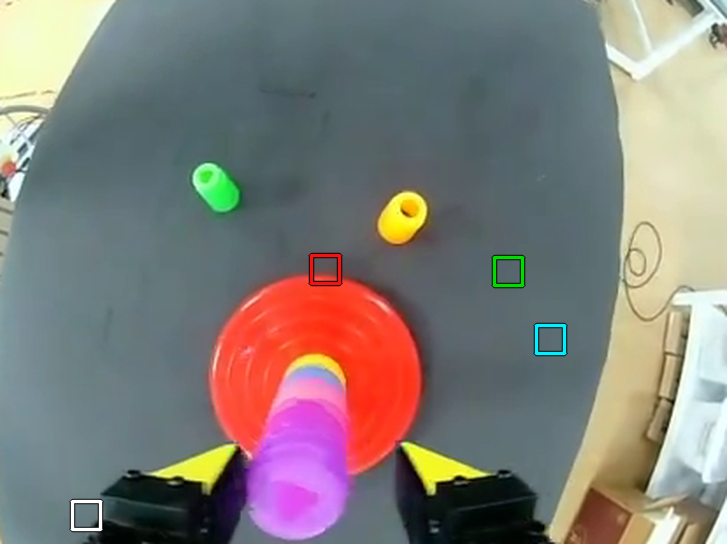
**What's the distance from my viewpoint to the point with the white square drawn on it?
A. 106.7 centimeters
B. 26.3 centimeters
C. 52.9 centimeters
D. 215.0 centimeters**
B

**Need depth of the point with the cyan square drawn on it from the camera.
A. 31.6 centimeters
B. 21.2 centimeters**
A

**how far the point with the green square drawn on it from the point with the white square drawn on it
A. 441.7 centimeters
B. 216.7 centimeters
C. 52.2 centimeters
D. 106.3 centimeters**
C

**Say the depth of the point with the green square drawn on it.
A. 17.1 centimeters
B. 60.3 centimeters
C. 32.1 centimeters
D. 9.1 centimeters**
C

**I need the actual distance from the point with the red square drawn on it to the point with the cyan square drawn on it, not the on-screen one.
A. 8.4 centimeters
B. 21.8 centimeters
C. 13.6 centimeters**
B

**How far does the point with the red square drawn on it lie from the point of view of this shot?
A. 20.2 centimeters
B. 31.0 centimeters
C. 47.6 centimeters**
B

